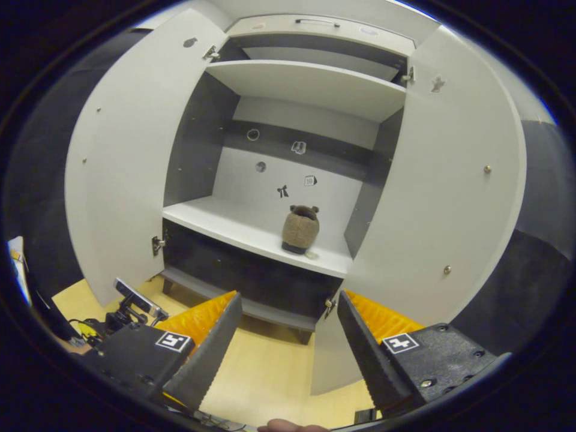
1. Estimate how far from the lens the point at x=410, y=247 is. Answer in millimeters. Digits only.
183
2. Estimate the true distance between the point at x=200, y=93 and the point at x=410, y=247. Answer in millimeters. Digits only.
577
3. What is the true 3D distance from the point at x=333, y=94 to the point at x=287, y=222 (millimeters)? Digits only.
400
